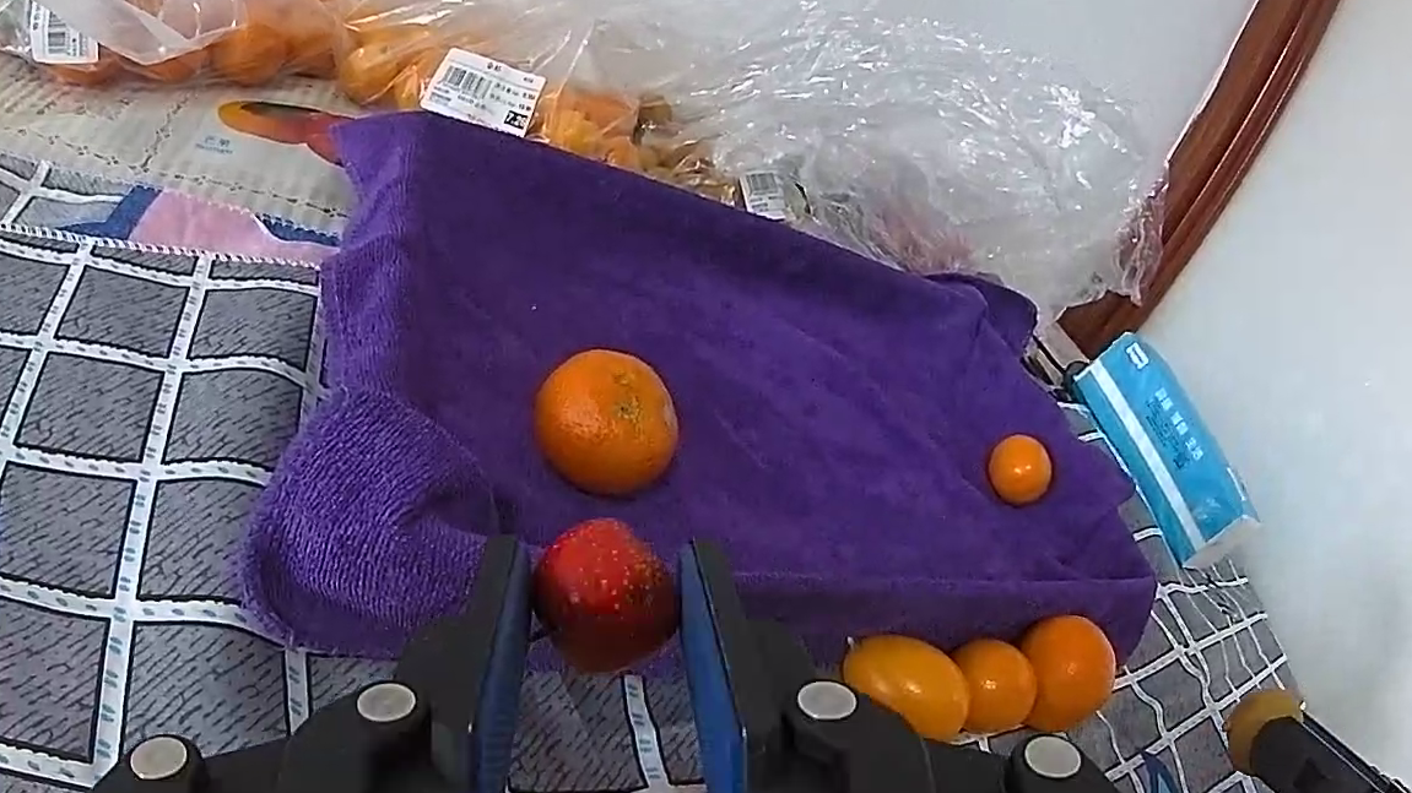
Query: I'm curious how wide the red fruit is.
Result: 21 millimetres.
Query: I'd like to know which is nearer the camera: the purple towel or the red fruit.
Result: The red fruit.
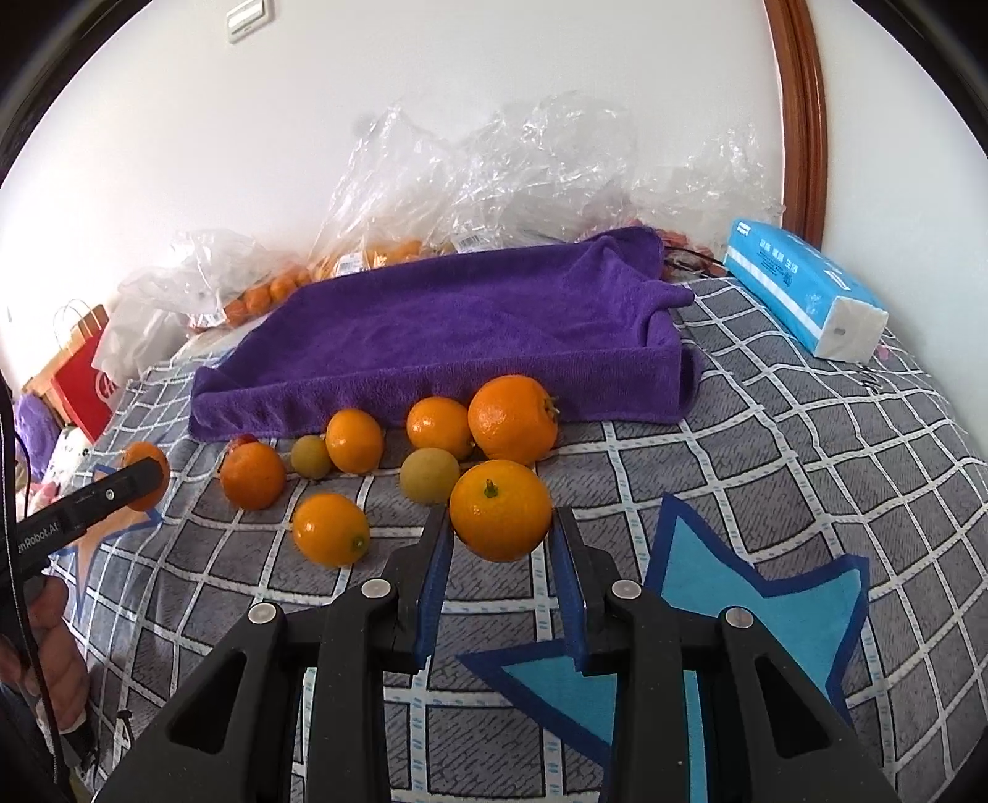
Query: I'm curious how wide the small orange at (499,503) is.
Result: 30 millimetres.
Query: I'd like to know which is nearer the camera: the blue star at (708,584) or the purple towel.
Result: The blue star.
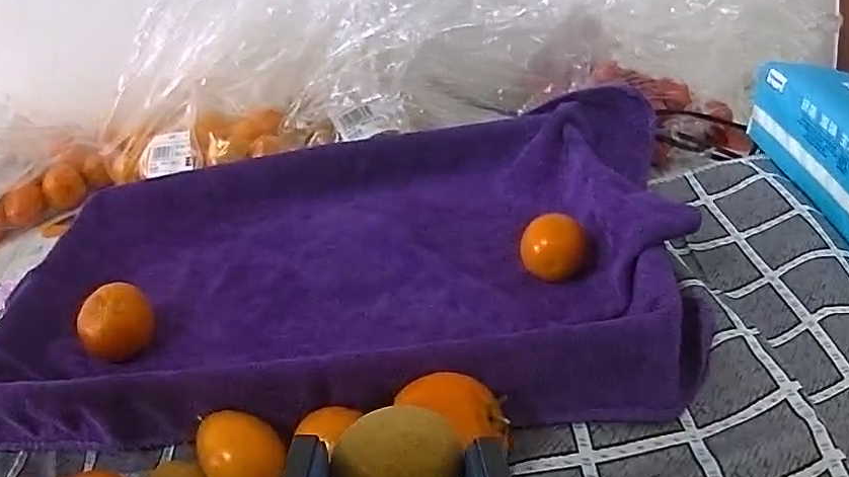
Query: I'd like to know which is nearer the camera: the yellow-green fruit at (397,464) or the purple towel.
Result: The yellow-green fruit.
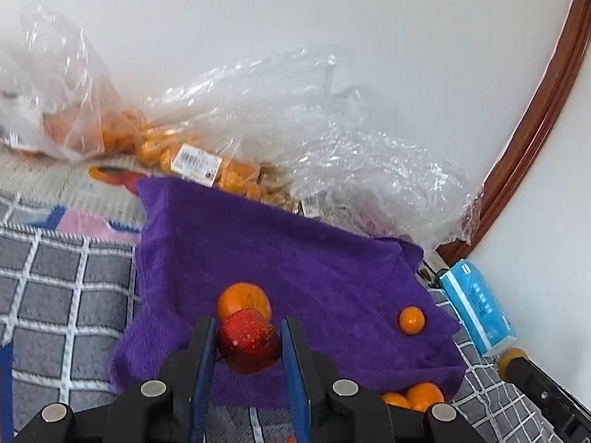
Query: I'd like to know which is nearer the camera: the smaller orange at (420,395) or the red fruit at (248,342).
Result: The red fruit.
